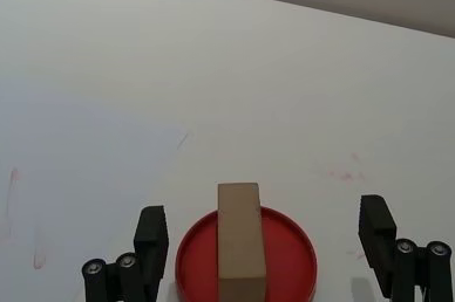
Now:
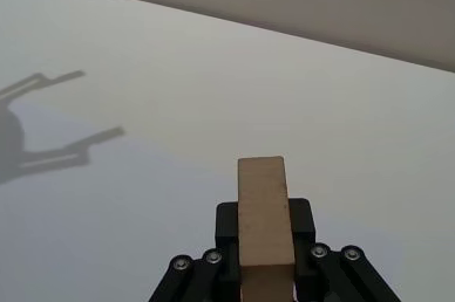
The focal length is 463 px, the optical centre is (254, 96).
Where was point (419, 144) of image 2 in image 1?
[229, 58]
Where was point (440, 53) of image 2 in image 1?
out of view
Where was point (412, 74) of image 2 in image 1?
[242, 3]
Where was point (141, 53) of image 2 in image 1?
out of view
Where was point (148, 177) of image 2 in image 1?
out of view
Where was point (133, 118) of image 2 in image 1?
out of view
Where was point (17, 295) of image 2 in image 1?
out of view
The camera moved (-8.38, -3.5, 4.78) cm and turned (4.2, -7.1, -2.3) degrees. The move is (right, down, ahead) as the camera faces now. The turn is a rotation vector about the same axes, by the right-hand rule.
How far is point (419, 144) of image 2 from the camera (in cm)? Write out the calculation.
Match in image 1: (229, 58)
Lens distortion: small
Corrected for the turn = (229, 58) rotated by (-4.2, 7.1, 2.3) degrees = (287, 92)
Disparity in x = 287 − 419 = -132 px
Pixels from centre = 287 − 254 = 33 px
Depth = (focal length × move right − pixels from centre × move ahead) / disparity = (463 × (-8.38) − 33 × 4.78) / (-132) = (-3879.94 − 157.74) / (-132) = -4037.68 / (-132) = 30.6 cm
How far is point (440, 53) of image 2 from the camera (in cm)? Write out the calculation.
Match in image 1: out of view, so can't triangulate
Depth by eye ≈ 38.5 cm
